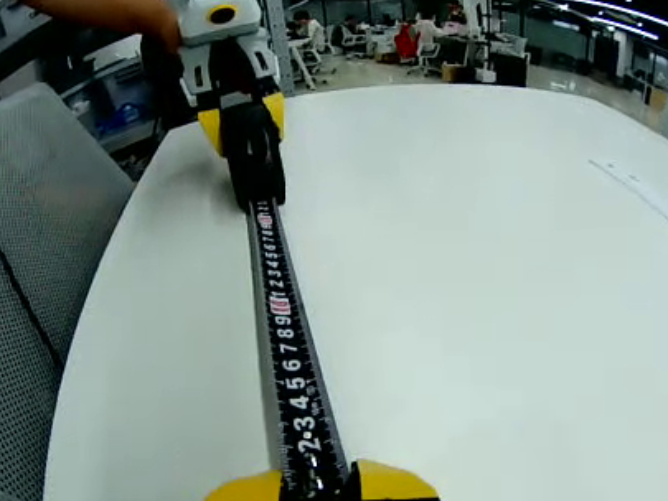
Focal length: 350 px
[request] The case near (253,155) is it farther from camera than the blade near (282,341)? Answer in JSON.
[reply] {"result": true}
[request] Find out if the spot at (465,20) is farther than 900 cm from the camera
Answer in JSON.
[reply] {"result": false}
